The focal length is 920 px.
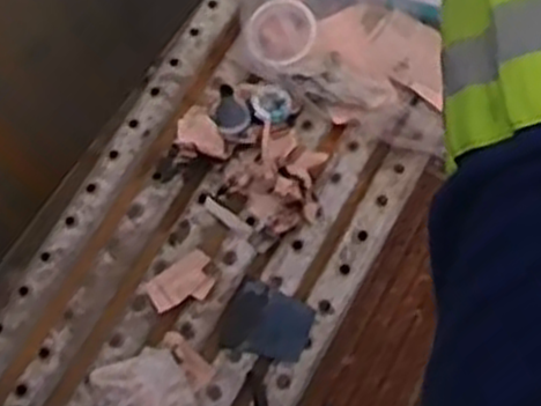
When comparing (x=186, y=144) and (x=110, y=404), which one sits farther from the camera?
(x=186, y=144)

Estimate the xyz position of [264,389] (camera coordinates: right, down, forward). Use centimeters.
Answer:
(-0.7, 22.1, 109.7)

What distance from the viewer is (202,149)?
119.0 cm

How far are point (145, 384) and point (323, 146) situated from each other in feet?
1.240

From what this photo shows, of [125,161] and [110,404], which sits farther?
[125,161]

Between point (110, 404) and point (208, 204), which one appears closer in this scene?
point (110, 404)

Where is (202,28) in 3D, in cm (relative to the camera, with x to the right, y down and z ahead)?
(-9.5, -24.5, 130.1)

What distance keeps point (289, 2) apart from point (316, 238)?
33.4 centimetres

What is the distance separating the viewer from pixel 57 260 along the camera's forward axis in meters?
1.201

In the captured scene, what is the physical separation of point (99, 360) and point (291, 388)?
0.764 feet

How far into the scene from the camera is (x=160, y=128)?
4.130 feet

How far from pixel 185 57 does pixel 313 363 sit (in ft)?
1.519

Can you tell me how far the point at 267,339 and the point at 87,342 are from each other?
222 mm

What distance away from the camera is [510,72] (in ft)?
0.715

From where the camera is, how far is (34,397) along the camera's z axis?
112.3cm

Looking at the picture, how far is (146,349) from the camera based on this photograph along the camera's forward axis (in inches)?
44.46

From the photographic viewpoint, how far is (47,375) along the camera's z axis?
113.1 centimetres

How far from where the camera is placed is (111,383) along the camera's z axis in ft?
3.543

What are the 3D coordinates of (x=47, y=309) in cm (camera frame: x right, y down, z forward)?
(-27.8, 13.3, 117.1)

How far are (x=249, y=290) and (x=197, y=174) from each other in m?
0.171

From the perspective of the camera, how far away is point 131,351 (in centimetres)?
112.3
